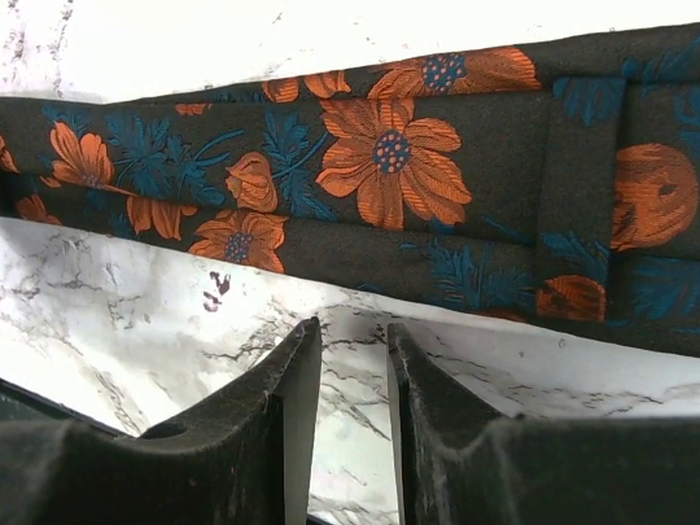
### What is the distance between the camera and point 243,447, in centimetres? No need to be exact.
7 cm

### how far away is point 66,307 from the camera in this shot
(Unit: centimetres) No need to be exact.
26 cm

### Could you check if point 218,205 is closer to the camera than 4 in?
nope

